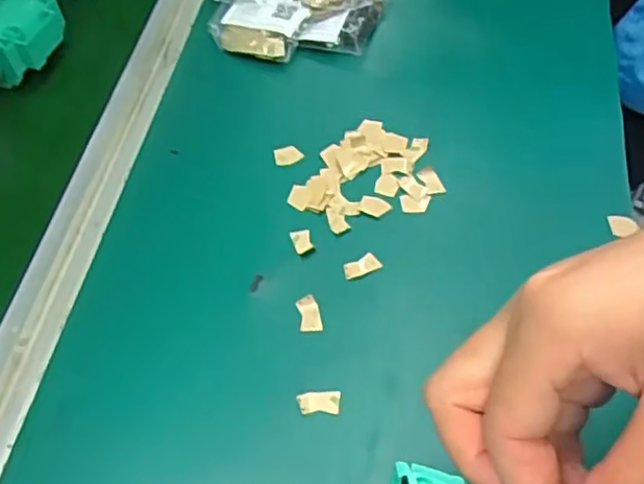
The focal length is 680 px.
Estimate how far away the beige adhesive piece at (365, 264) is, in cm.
37.7
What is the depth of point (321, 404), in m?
0.329
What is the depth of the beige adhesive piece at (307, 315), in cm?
35.9
